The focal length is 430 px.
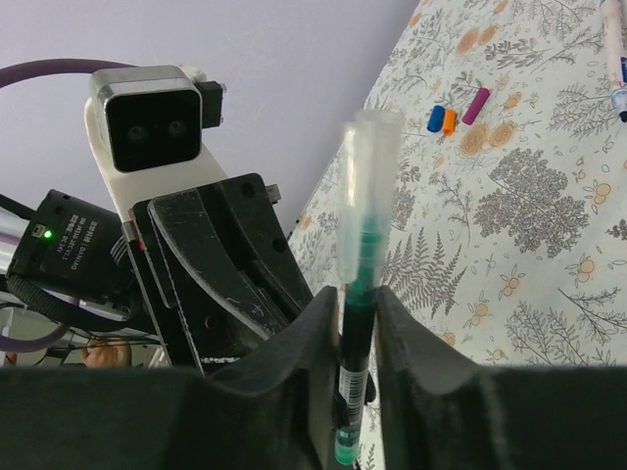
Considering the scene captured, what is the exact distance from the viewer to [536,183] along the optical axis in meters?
0.346

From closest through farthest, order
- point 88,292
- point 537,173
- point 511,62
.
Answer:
1. point 88,292
2. point 537,173
3. point 511,62

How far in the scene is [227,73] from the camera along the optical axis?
816 millimetres

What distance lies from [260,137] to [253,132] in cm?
1.7

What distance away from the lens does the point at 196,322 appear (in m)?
0.196

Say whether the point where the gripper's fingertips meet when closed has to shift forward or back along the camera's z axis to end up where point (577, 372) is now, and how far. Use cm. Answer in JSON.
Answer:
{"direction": "back", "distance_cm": 11.6}

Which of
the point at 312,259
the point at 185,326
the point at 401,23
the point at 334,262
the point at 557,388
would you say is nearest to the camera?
the point at 557,388

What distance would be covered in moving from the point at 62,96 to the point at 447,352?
2.834ft

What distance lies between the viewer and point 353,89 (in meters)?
0.876

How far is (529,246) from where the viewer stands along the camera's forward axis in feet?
1.074

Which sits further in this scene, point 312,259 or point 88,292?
point 312,259

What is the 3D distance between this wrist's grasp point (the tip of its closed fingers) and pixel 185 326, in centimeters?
9.3

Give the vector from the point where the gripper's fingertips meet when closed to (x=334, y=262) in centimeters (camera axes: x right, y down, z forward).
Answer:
(1.8, 2.1, 48.1)

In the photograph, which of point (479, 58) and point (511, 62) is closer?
point (511, 62)

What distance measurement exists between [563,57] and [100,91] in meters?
0.388

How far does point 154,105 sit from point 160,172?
1.34 inches

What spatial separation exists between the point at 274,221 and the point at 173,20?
0.706m

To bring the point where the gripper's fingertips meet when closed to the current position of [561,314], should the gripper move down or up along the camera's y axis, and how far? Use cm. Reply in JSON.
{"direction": "down", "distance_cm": 3.6}

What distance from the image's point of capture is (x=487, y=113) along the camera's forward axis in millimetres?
446

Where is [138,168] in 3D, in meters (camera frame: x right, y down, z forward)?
(-0.083, -0.032, 0.213)

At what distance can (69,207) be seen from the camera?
0.974 feet

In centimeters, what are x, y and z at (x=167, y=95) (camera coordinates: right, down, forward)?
(-6.5, -6.3, 19.8)

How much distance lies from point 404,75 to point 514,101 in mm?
297

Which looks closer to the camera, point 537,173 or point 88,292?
point 88,292

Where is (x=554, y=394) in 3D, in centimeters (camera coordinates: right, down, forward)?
(1.9, 1.2, 3.1)

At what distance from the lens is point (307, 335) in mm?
95

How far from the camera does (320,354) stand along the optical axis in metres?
0.092
